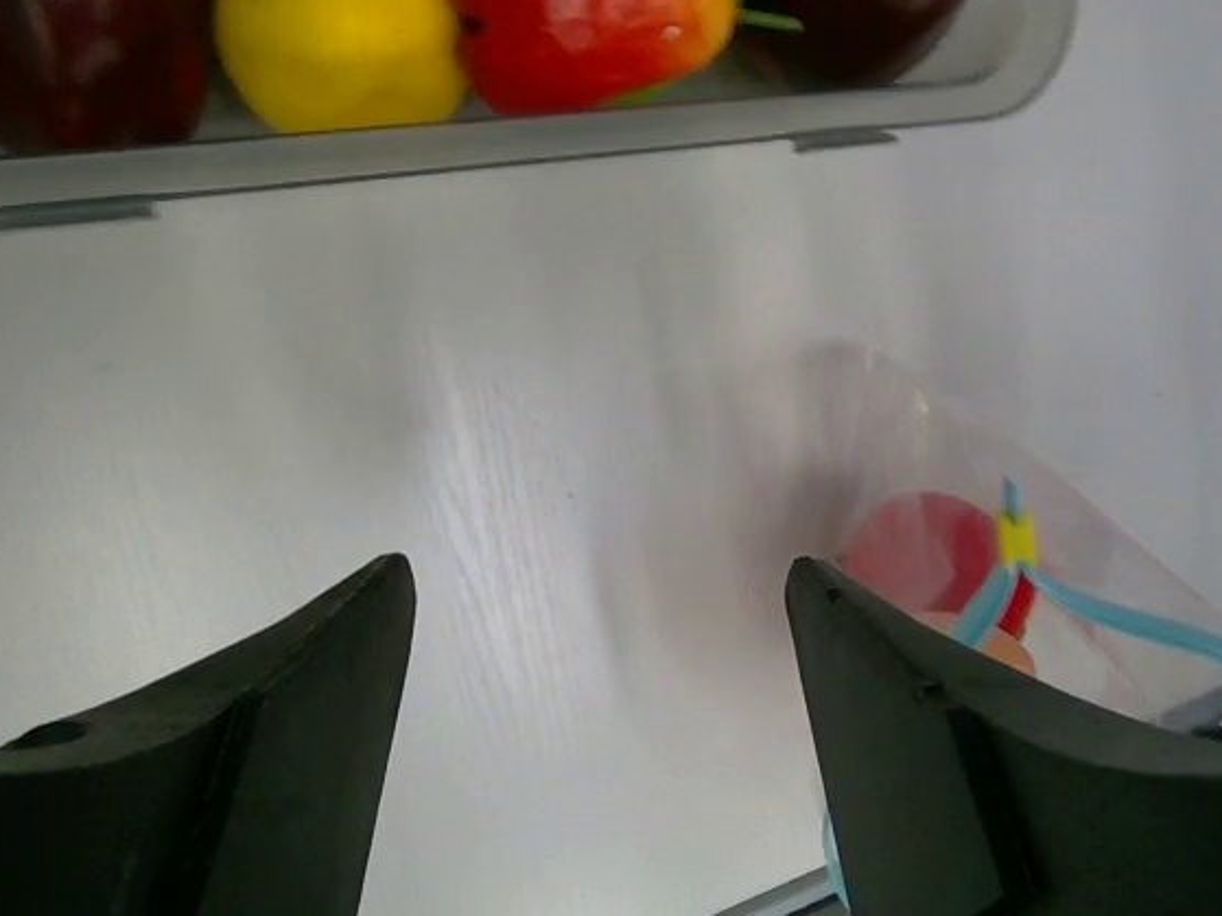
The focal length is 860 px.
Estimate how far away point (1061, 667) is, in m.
0.44
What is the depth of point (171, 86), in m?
0.23
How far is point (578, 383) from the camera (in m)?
0.34
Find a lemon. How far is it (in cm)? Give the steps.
Pixel: (335, 27)
Opposite edges: (217, 36), (455, 36)
Size in the image = 455 − 217 = 238 px
True size ≈ 6.5 cm
Distance = focal length × true size / size in the image = 860 × 6.5 / 238 = 23.5 cm
